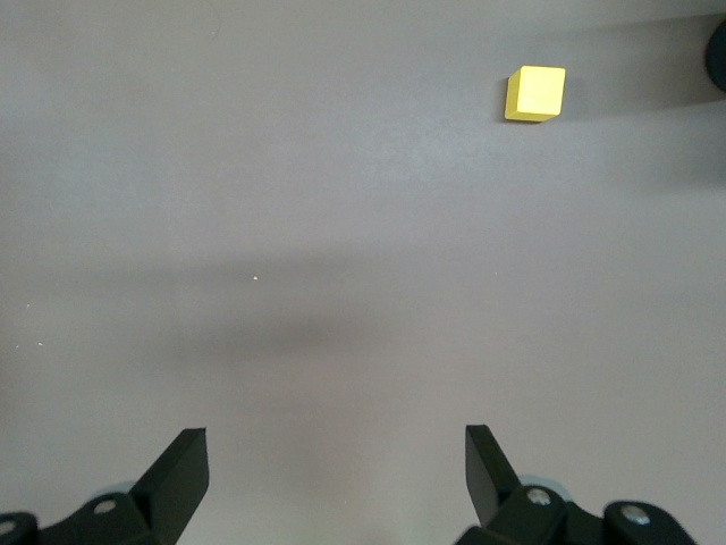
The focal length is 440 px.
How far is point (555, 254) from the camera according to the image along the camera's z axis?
55.8cm

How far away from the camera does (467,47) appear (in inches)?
20.43

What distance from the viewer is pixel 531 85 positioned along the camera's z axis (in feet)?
1.591

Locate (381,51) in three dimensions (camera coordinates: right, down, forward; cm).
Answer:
(1.9, -26.5, 52.1)

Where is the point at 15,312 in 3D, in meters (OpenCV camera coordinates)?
(-0.469, 0.052, 0.582)

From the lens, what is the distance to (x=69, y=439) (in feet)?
2.010

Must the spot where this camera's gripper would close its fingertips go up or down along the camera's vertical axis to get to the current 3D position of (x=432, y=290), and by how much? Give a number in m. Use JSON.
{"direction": "up", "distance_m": 0.039}

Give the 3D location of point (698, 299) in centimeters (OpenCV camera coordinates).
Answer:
(43.2, 3.2, 56.4)

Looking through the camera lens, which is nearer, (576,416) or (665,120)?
(665,120)

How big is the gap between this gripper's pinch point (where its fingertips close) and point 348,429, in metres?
0.466

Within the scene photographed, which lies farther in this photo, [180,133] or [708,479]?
[708,479]

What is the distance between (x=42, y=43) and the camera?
52.5 centimetres

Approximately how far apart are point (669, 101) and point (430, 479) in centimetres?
57.6

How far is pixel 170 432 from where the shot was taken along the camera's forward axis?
1.995 feet

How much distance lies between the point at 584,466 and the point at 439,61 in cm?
57.1

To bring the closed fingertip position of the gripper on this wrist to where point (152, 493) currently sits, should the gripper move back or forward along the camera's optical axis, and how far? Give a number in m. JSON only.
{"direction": "back", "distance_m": 0.051}

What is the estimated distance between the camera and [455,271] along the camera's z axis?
0.564 meters

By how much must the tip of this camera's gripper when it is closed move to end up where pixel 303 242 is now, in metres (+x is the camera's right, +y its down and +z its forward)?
(-0.069, -0.100, 0.397)

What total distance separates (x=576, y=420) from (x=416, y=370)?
232 mm

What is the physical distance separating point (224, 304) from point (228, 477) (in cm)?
25.2

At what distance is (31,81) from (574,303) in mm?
735

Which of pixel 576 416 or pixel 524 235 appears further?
pixel 576 416

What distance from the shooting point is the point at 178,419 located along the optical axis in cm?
60.5

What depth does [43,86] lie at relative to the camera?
1.750 ft

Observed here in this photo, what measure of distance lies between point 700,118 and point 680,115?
0.025 meters
